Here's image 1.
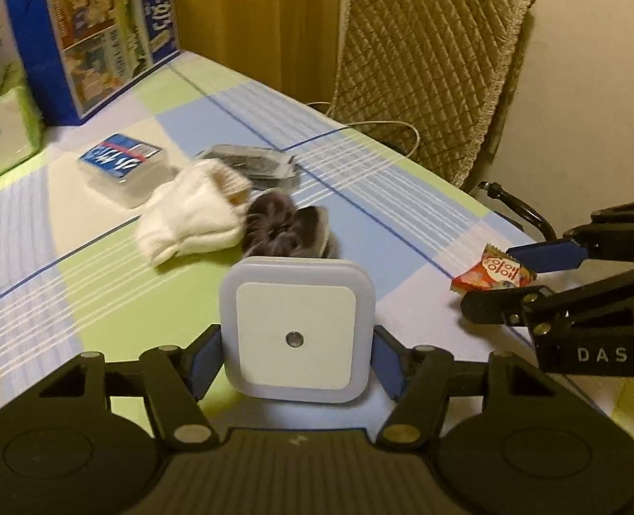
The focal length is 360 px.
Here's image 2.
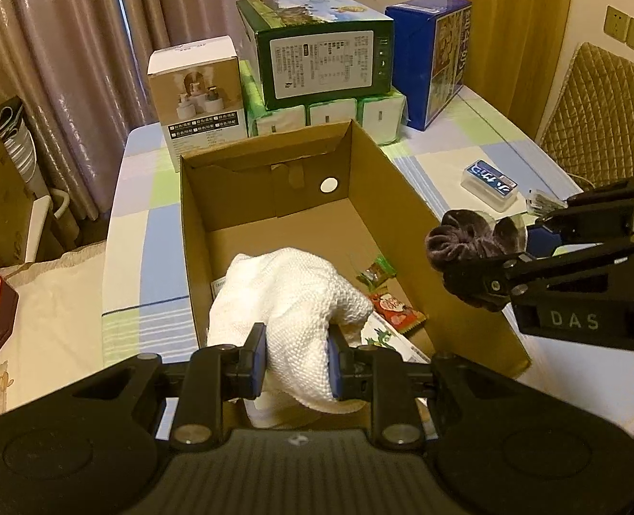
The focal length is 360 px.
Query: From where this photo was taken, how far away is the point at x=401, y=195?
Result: 13.7 inches
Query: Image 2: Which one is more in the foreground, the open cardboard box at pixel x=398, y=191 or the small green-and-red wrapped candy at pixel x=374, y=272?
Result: the open cardboard box
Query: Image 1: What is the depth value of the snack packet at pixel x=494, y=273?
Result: 7.2 inches
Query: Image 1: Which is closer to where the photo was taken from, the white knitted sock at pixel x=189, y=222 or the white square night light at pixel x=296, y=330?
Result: the white square night light
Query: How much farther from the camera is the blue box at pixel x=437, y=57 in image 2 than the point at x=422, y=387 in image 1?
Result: 17.3 inches
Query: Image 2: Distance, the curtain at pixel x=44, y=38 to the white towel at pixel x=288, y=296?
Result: 61.1 inches
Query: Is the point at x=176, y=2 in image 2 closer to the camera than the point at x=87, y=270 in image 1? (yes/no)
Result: no
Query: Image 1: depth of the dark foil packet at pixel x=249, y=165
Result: 10.8 inches
